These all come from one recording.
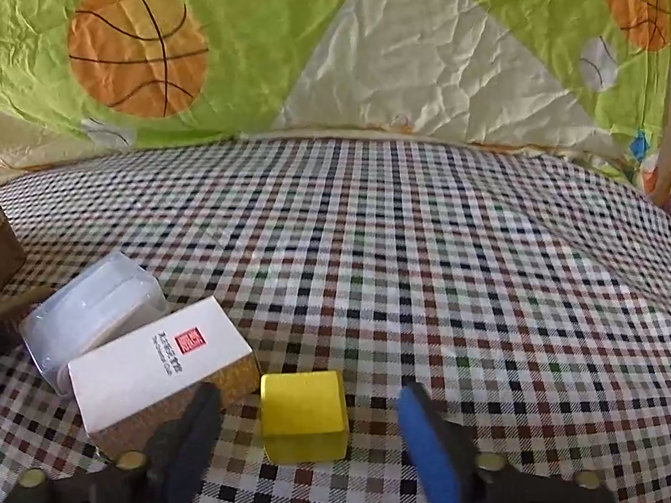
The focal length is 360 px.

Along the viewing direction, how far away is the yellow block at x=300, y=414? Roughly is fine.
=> Somewhere near 114 mm.
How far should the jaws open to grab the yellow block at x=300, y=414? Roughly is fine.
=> 29 mm, roughly.
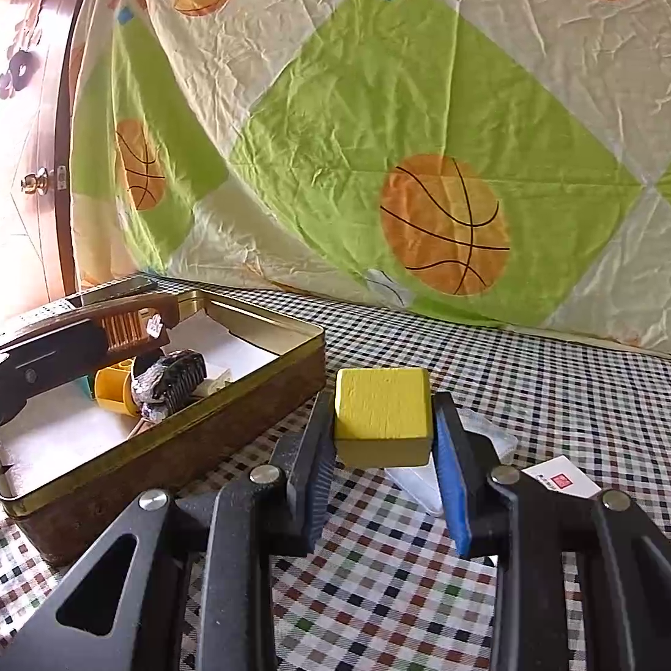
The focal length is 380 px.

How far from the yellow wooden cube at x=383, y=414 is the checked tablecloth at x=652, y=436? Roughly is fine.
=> Around 292 mm, point to point.
